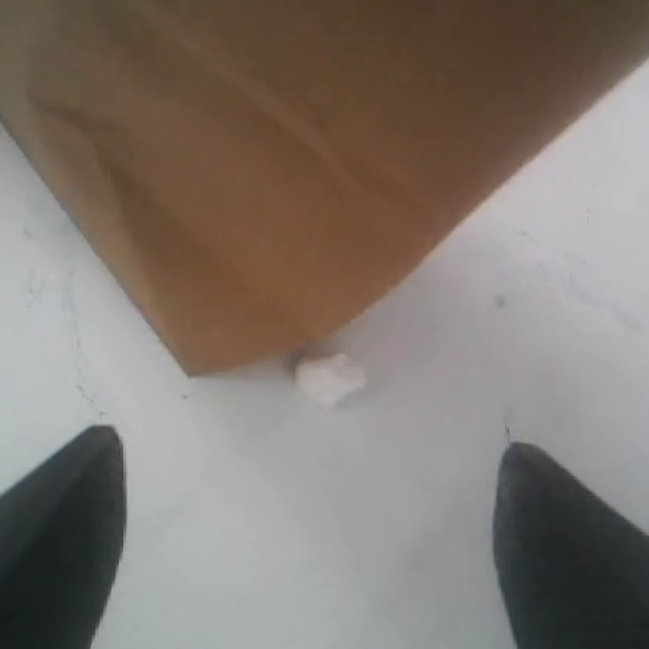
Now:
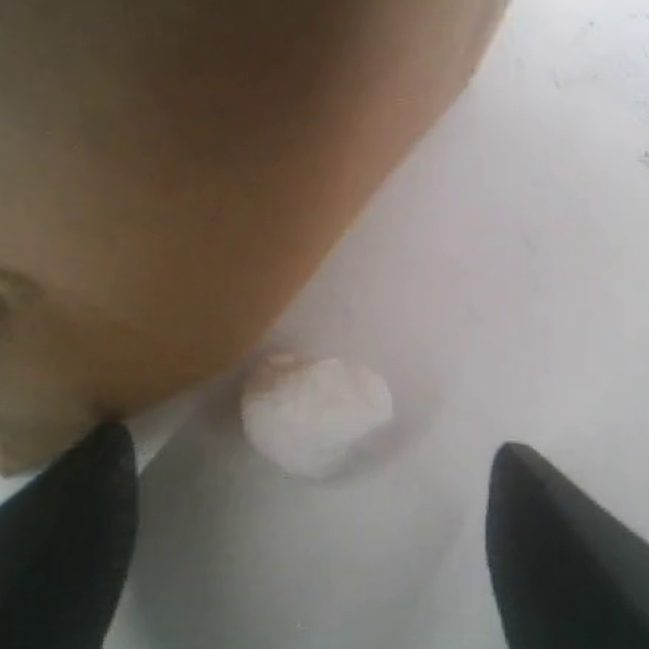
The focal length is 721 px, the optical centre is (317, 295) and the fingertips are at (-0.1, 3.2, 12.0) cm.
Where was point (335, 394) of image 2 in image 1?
[343, 370]
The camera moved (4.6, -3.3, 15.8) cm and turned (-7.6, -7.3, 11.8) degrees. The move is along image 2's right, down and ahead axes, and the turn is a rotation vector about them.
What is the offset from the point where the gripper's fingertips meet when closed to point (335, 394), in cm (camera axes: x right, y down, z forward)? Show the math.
Match in image 1: (343, 370)
Lens distortion: small
Without the rotation = (343, 370) rotated by (7.6, 7.3, -11.8) degrees = (440, 259)
Disparity in y = 259 - 394 = -135 px
Pixels from centre = 259 - 295 = -36 px
Depth = (focal length * move down - pixels from centre * move ahead) / disparity = (721 * (-3.3) - (-36) * 15.8) / (-135) = (-2379.3 - (-568.8)) / (-135) = -1810.5 / (-135) = 13.4 cm
Right of the camera = (x - centre x) * depth / focal length = (335 - 317) * 13.4 / 721 = 0.3 cm
Down from the camera = (y - centre y) * depth / focal length = (394 - 295) * 13.4 / 721 = 1.8 cm
Offset = (right, down, depth) - fingertips = (0.3, 1.8, 13.4) - (-0.1, 3.2, 12.0) = (0.4, -1.4, 1.4) cm
Would the fingertips close on that exact spot? no
